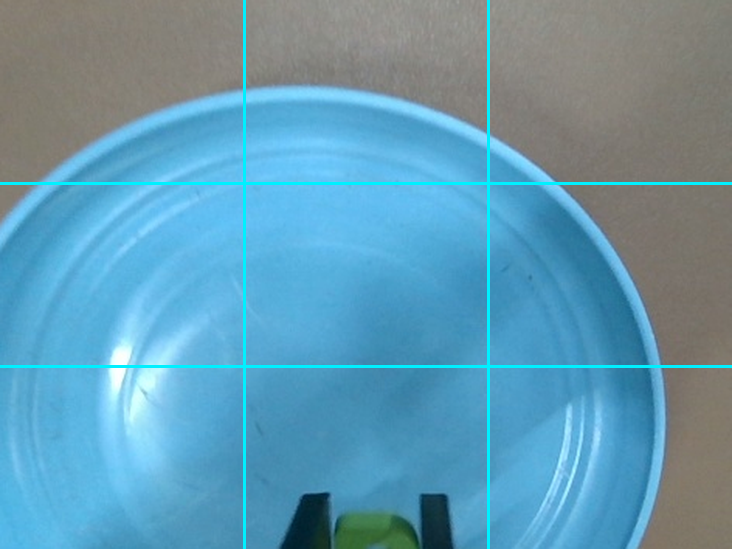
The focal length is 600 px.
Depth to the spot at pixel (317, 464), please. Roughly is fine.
It's 18 centimeters away.
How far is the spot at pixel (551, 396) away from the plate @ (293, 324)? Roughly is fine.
About 8 centimeters apart.
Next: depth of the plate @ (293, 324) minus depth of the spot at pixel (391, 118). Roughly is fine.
The plate @ (293, 324) is farther by 3 centimeters.
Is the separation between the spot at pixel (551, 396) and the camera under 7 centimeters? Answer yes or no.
No
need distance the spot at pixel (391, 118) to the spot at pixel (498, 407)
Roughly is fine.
My estimate is 9 centimeters.
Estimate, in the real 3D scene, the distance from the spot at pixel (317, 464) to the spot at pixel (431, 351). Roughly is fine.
Roughly 5 centimeters in a straight line.
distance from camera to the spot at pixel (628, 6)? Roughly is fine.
Estimated at 17 centimeters.
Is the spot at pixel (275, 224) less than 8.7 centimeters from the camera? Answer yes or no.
No
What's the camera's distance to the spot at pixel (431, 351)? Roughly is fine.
Roughly 18 centimeters from the viewpoint.
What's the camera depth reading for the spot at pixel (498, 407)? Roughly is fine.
18 centimeters or so.
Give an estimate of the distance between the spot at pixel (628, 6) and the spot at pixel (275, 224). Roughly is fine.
12 centimeters
